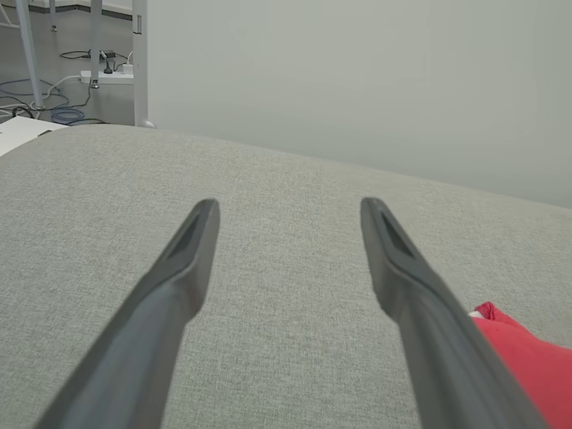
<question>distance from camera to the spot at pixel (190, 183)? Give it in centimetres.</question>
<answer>~38.1 centimetres</answer>
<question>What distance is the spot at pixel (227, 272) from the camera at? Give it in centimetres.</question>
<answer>~28.9 centimetres</answer>
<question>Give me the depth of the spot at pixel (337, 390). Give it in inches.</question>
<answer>~9.2 inches</answer>
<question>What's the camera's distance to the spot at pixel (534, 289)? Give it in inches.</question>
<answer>~13.3 inches</answer>
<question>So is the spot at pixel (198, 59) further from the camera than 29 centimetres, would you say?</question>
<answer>Yep</answer>
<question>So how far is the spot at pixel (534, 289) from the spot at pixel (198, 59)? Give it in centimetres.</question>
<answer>~64.0 centimetres</answer>
